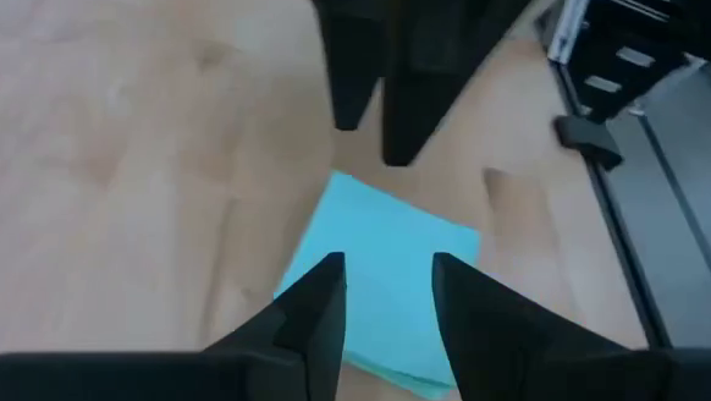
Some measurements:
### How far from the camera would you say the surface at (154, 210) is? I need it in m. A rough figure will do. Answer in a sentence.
The estimated depth of the surface at (154, 210) from the camera is 0.16 meters.

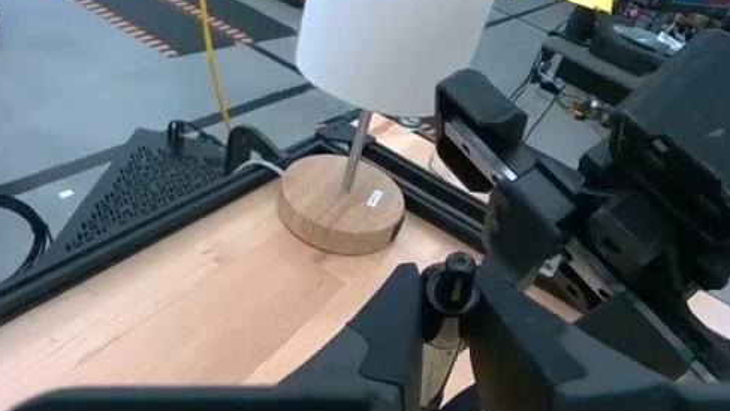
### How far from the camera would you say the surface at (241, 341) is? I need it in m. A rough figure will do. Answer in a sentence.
The estimated depth of the surface at (241, 341) from the camera is 0.40 meters.

